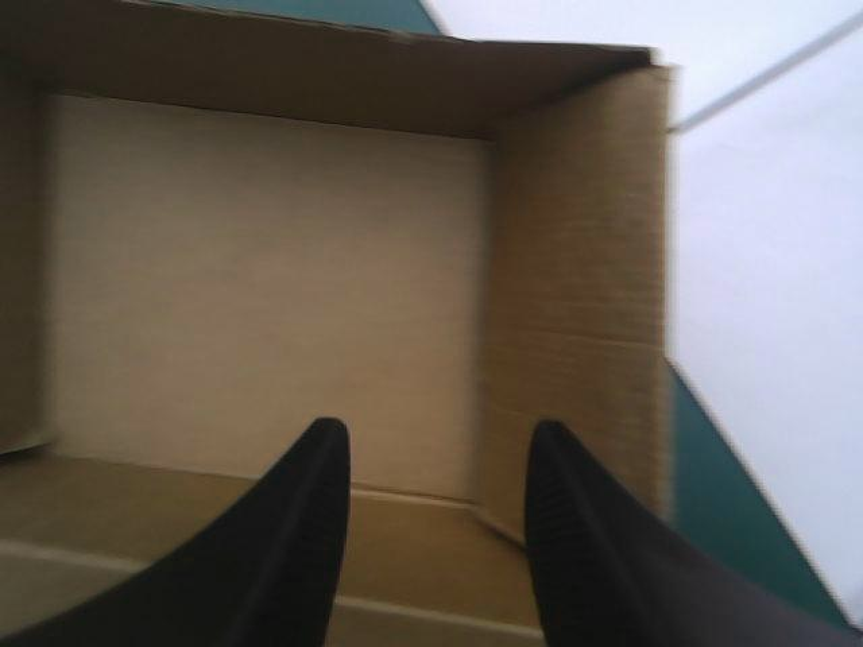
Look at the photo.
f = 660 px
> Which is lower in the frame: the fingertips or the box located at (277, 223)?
the fingertips
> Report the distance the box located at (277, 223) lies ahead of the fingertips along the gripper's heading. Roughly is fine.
21 centimeters
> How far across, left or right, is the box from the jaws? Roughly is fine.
left 8 centimeters
